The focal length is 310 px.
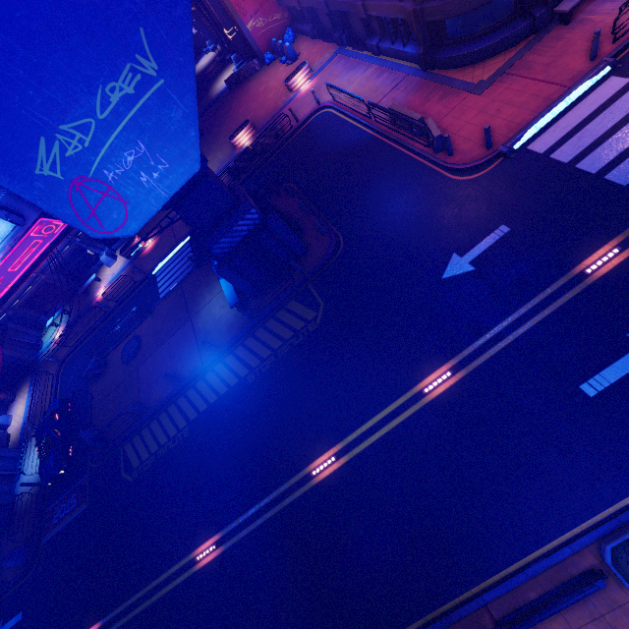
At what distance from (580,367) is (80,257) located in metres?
37.0

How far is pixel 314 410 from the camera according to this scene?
12.7 m

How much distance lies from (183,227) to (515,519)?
86.2ft

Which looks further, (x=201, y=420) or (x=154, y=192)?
(x=201, y=420)

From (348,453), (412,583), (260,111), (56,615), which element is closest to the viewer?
(412,583)

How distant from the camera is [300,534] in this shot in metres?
11.0

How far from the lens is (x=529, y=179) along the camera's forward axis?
12.0m

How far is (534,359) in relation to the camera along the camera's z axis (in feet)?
31.5

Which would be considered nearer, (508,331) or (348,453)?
(508,331)

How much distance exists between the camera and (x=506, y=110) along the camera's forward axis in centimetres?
1365

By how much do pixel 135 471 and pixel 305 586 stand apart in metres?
11.3

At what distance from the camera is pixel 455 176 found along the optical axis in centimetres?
1386

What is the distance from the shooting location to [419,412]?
10.7 meters

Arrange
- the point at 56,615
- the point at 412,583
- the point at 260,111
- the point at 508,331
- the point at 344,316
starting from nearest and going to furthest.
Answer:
1. the point at 412,583
2. the point at 508,331
3. the point at 344,316
4. the point at 56,615
5. the point at 260,111

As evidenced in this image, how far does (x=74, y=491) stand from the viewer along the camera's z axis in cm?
1873

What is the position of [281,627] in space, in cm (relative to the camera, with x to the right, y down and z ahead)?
(-106, 1010, 1015)

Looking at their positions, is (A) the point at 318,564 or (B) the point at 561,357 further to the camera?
(A) the point at 318,564

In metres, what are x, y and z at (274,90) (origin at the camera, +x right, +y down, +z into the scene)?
(-3.40, -19.12, 26.89)

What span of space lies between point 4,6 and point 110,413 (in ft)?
64.1

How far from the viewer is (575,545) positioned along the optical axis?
7484 mm

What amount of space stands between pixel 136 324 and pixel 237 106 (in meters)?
22.3

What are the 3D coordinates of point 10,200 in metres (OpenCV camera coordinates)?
(-8.11, -3.03, 8.38)

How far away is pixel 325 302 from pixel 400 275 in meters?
3.59
